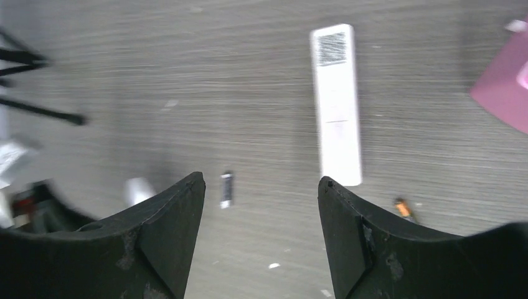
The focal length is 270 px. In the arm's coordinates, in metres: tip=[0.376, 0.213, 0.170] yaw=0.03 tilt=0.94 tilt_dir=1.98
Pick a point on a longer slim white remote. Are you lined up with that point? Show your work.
Longer slim white remote: pixel (332, 38)
Where the gripper would land if lowered vertically: (321, 164)
Gap right in the image ≈ 0.011 m
Gap up in the image ≈ 0.117 m
Image right, in the arm's axes = (cos(yaw), sin(yaw)) = (cos(0.03), sin(0.03)) = (1.000, 0.030)
Image up, in the arm's axes = (-sin(yaw), cos(yaw)) = (-0.030, 1.000)
Move = gap right · image right + gap up · image up = 0.011 · (1.000, 0.030) + 0.117 · (-0.030, 1.000) = (0.007, 0.117) m
Goal = tip + move = (0.376, 0.213) + (0.007, 0.117) = (0.383, 0.330) m
Length of the move = √(0.007² + 0.117²) = 0.117 m
Lined up (within 0.02 m)? 0.117 ≥ 0.02, so no
